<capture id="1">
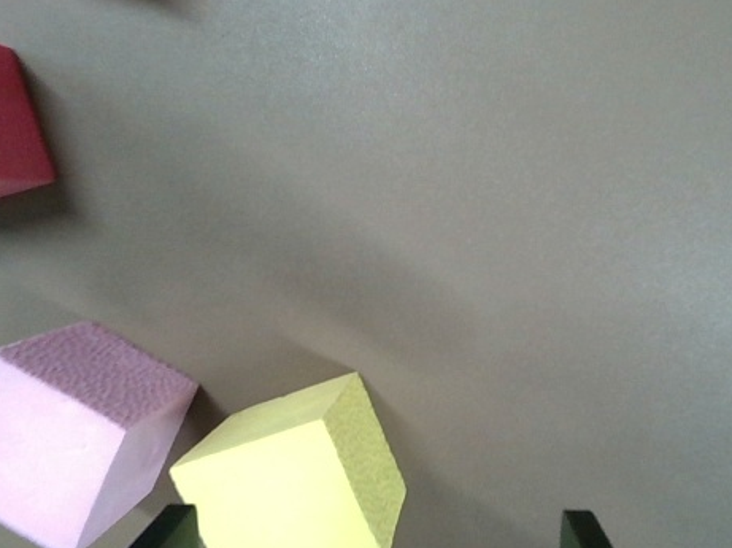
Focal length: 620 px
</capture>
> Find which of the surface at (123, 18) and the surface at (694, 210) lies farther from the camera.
the surface at (123, 18)
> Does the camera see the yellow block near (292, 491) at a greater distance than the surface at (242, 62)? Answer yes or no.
no
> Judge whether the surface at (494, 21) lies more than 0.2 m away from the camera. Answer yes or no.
yes
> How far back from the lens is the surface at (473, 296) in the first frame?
0.256 m
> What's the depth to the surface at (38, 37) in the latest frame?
0.281 m
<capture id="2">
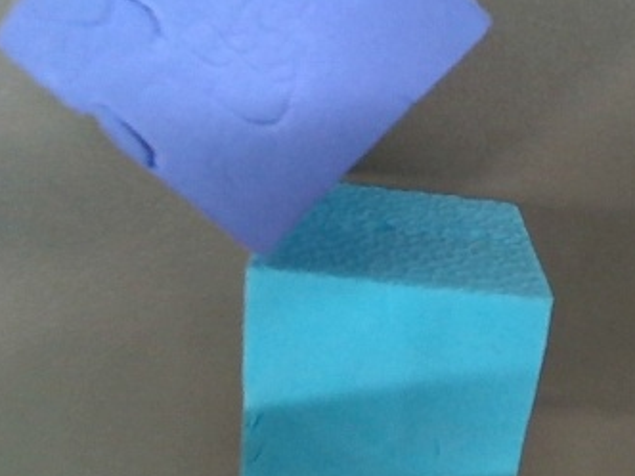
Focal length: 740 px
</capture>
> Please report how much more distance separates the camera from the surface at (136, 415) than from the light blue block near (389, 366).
0.084 m
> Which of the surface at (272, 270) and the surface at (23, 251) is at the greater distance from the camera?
the surface at (23, 251)
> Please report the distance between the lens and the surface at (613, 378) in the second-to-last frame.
0.248 m
